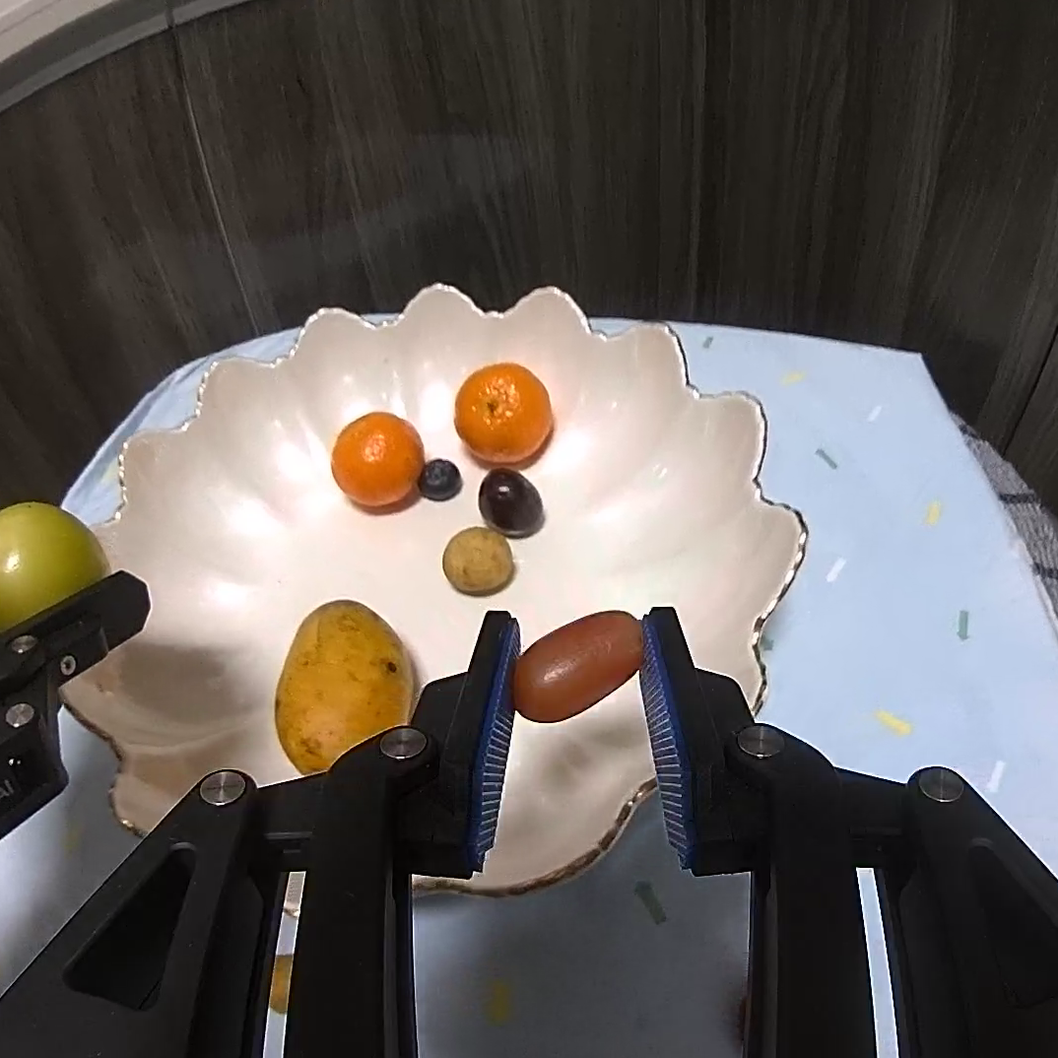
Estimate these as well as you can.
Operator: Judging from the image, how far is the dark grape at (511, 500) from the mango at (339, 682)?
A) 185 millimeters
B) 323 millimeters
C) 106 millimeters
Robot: C
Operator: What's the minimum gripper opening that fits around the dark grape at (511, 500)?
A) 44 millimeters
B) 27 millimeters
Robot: B
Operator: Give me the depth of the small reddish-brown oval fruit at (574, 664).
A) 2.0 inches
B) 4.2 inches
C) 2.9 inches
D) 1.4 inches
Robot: B
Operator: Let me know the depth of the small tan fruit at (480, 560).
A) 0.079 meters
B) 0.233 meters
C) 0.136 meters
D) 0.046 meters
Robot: B
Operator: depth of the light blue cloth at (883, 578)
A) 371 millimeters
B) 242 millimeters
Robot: B
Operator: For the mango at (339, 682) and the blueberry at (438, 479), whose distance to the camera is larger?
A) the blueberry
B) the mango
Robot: A
